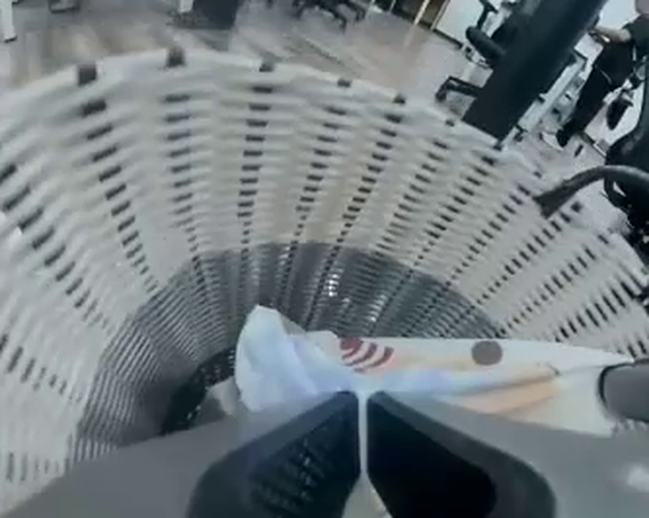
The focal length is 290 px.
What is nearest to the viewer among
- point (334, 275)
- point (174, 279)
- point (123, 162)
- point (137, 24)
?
point (123, 162)

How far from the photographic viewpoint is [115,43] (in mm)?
875

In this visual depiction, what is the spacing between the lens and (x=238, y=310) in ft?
0.889

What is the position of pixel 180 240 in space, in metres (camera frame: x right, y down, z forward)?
(-0.090, -0.011, 0.176)

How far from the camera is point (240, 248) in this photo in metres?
0.220

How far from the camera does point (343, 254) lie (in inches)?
10.29

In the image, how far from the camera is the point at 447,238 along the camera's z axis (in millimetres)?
239

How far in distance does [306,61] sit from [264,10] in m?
0.959

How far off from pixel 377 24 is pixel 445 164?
3.524 m

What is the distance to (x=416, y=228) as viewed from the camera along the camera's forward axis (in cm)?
23.7

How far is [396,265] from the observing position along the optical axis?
0.267 meters

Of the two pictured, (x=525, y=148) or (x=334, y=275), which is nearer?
(x=334, y=275)

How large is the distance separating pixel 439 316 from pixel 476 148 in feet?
0.576

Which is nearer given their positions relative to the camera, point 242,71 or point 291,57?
point 242,71

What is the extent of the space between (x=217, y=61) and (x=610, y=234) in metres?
0.282

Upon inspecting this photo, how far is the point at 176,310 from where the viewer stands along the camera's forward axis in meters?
0.207

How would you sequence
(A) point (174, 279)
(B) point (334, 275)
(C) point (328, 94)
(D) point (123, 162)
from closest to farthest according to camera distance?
1. (D) point (123, 162)
2. (C) point (328, 94)
3. (A) point (174, 279)
4. (B) point (334, 275)

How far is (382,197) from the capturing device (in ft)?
0.713

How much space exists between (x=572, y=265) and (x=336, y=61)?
1.556m

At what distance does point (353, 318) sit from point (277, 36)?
1.673 metres

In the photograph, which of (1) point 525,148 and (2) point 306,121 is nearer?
(2) point 306,121

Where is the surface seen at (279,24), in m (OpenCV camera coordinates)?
(-0.306, -1.441, 1.515)

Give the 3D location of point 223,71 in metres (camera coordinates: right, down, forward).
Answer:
(-0.048, -0.086, 0.119)
